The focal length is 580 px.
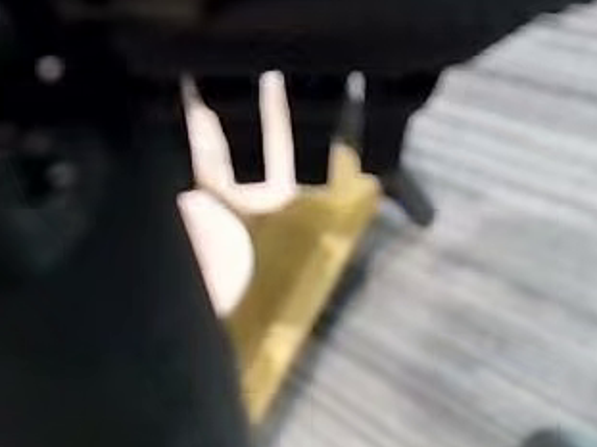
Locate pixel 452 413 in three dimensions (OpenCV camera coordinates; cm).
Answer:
(15.2, 18.7, 58.1)

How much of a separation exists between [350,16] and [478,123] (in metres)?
0.632

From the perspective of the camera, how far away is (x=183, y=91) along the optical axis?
0.273ft

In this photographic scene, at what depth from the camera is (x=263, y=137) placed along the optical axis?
0.100 meters

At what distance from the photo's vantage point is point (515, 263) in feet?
1.935

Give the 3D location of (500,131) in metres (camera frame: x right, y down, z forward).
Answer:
(0.224, -0.103, 0.636)

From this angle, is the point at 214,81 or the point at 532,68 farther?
the point at 532,68

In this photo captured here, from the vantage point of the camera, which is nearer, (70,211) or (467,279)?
(70,211)

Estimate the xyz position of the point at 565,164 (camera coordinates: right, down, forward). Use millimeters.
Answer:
(276, -62, 592)

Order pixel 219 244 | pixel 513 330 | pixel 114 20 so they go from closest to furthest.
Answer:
1. pixel 114 20
2. pixel 219 244
3. pixel 513 330

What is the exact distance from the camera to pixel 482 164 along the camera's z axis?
0.636 metres

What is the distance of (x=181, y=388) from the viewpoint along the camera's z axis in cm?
8.5

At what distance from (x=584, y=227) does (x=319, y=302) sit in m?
0.271

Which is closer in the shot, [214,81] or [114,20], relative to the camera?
[114,20]

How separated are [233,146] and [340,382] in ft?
1.907

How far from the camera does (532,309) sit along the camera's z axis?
22.43 inches

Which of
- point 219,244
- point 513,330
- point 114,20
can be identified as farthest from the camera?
point 513,330

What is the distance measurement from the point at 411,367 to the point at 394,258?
121 millimetres

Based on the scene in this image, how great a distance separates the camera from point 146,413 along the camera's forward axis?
0.083 meters

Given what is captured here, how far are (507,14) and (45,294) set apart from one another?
0.060 meters

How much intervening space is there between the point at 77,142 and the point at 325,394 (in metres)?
0.620

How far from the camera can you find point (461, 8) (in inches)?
2.25

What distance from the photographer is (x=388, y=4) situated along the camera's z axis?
0.185 ft
